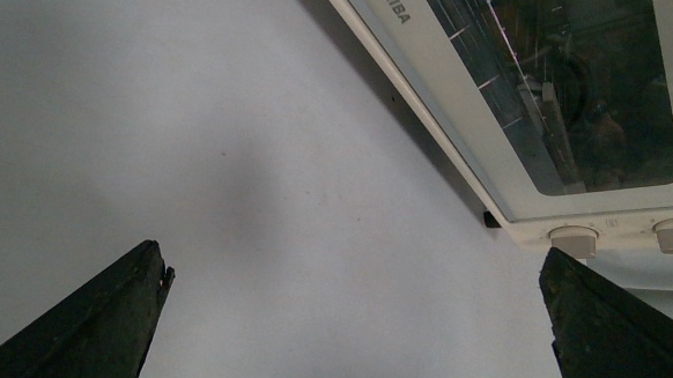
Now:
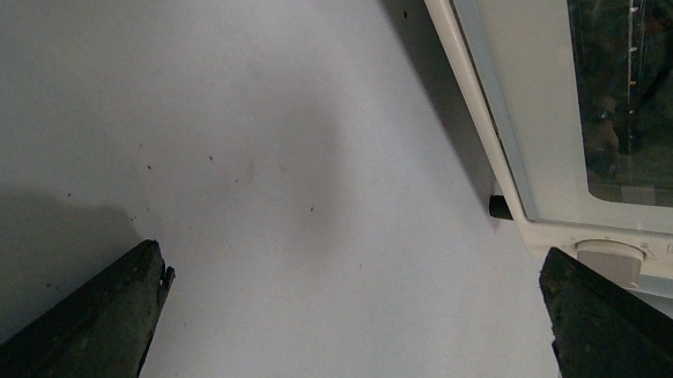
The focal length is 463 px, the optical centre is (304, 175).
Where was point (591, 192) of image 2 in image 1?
[542, 192]
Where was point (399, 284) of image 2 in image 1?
[423, 273]
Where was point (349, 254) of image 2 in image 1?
[386, 251]
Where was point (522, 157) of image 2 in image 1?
[487, 177]
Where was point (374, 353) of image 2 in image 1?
[414, 316]
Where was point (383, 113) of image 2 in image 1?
[391, 164]
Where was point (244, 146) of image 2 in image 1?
[323, 191]
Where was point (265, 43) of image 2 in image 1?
[323, 138]
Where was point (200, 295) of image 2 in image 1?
[315, 266]
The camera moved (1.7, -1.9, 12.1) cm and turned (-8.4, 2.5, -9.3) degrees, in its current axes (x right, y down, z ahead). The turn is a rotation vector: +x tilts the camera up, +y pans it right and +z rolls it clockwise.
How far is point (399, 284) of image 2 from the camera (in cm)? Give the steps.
Same point in image 1: (423, 273)
Lens distortion: small
Without the rotation = (423, 273) rotated by (8.4, -2.5, 9.3) degrees = (388, 219)
Parallax in y = 219 - 284 = -65 px
Pixels from centre = 219 - 175 = 44 px
Depth = (focal length * move down - pixels from centre * move ahead) / parallax = (463 * (-1.9) - 44 * 12.1) / (-65) = (-879.7 - 532.4) / (-65) = -1412.1 / (-65) = 21.7 cm
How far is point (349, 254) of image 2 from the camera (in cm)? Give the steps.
Same point in image 1: (386, 251)
Lens distortion: small
Without the rotation = (386, 251) rotated by (8.4, -2.5, 9.3) degrees = (357, 193)
Parallax in y = 193 - 254 = -61 px
Pixels from centre = 193 - 175 = 18 px
Depth = (focal length * move down - pixels from centre * move ahead) / parallax = (463 * (-1.9) - 18 * 12.1) / (-61) = (-879.7 - 217.8) / (-61) = -1097.5 / (-61) = 18.0 cm
